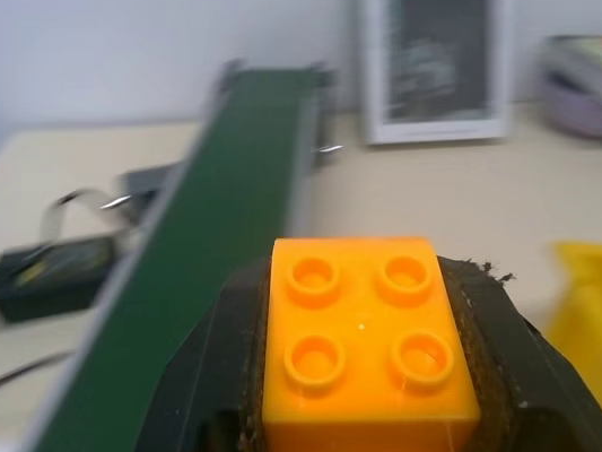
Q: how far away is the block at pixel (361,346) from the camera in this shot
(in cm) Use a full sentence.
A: The estimated depth of the block at pixel (361,346) from the camera is 7.2 centimetres.
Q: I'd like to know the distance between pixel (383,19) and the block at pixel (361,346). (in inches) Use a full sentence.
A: The estimated distance from the block at pixel (361,346) to pixel (383,19) is 19.1 inches.
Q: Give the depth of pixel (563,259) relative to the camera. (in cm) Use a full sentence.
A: Pixel (563,259) lies at roughly 22.6 centimetres from the camera.
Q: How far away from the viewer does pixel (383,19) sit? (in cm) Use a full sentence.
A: In camera coordinates, pixel (383,19) has a depth of 48.3 centimetres.
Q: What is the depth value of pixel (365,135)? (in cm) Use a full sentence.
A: Seen from the camera, pixel (365,135) lies at a depth of 52.0 centimetres.
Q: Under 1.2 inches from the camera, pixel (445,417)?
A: no
